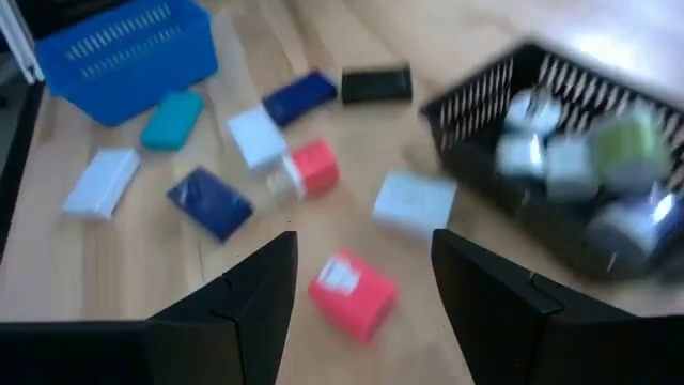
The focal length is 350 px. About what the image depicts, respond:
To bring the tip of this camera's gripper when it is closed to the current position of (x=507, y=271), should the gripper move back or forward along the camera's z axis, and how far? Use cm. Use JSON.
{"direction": "back", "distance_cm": 3.4}

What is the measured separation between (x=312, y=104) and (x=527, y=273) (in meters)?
0.260

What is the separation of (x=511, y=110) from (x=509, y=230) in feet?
0.265

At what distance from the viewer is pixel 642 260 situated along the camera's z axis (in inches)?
6.84

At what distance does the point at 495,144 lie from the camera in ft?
0.864

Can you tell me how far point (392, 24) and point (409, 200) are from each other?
24.6cm

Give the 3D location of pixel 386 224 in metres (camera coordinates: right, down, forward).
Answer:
(0.030, 0.021, 0.231)

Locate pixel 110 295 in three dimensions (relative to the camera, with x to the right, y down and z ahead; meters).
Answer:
(-0.159, 0.071, 0.237)

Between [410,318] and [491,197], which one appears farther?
[491,197]

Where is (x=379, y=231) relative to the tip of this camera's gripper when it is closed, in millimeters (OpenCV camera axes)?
(16, 8, 128)

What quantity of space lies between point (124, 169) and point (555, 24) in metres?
0.422

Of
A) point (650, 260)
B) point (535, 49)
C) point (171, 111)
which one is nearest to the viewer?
point (650, 260)

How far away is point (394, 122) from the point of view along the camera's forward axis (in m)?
0.294

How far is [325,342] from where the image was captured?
0.661 feet

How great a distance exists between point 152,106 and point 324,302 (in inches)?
11.35

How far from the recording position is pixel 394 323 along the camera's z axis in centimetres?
20.2

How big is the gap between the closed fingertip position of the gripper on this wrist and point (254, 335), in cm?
5.0

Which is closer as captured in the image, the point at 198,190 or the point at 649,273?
the point at 649,273

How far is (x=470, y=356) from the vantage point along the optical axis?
83mm

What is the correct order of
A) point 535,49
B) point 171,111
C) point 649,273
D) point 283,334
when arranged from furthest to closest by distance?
1. point 171,111
2. point 535,49
3. point 649,273
4. point 283,334

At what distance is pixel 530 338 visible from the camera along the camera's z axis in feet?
0.198

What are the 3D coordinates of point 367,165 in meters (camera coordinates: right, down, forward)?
(0.020, -0.021, 0.271)

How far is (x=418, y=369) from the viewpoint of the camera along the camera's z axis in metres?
0.187

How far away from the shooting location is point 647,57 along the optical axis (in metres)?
0.296

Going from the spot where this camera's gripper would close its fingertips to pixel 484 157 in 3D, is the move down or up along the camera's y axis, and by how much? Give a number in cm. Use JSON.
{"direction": "up", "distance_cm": 4.0}

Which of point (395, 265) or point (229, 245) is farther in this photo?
point (229, 245)

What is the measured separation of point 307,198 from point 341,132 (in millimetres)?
70
